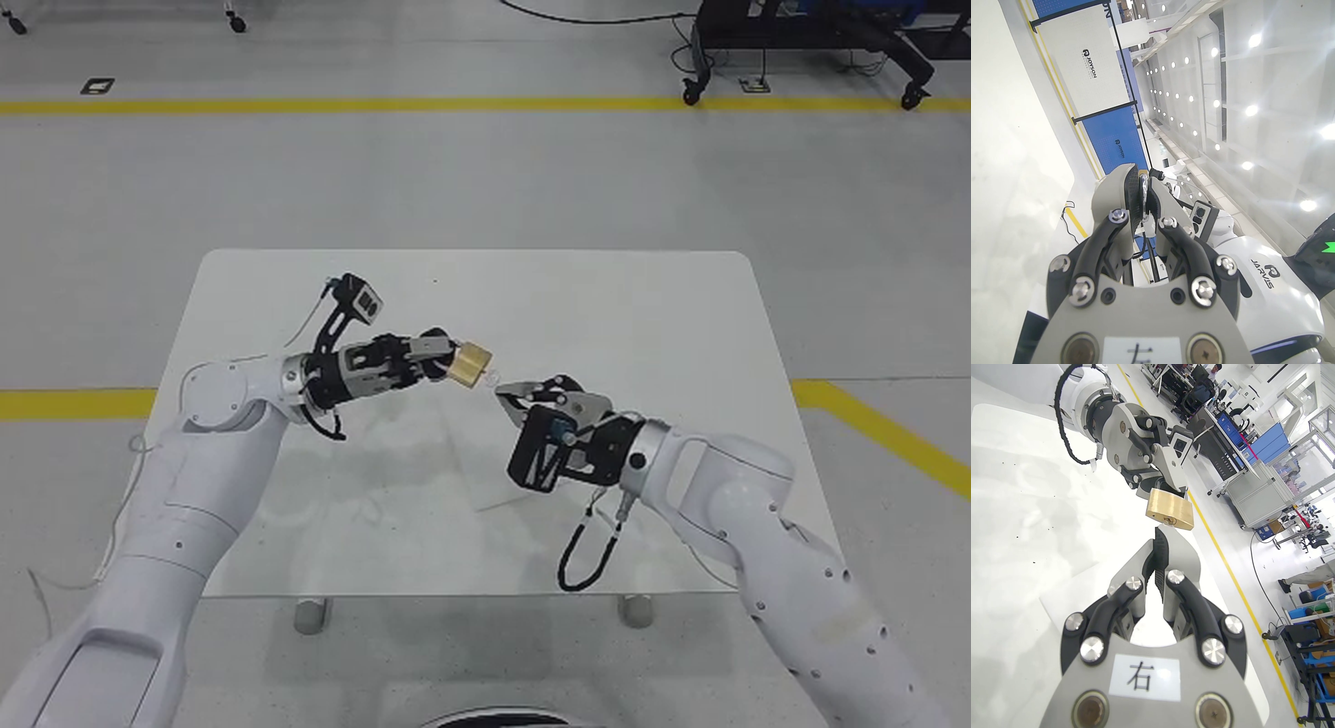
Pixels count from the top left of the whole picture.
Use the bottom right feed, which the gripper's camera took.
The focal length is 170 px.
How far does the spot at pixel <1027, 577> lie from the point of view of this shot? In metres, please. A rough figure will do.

0.3 m

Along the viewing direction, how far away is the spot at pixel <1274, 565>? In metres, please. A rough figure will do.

3.1 m

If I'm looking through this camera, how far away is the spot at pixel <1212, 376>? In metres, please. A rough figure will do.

3.7 m

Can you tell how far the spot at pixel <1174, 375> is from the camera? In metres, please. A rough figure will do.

3.6 m

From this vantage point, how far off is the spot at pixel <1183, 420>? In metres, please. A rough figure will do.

4.1 m

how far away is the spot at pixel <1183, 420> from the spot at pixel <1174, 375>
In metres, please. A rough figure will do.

1.0 m

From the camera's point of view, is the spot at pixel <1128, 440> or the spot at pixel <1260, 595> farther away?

The spot at pixel <1260, 595>

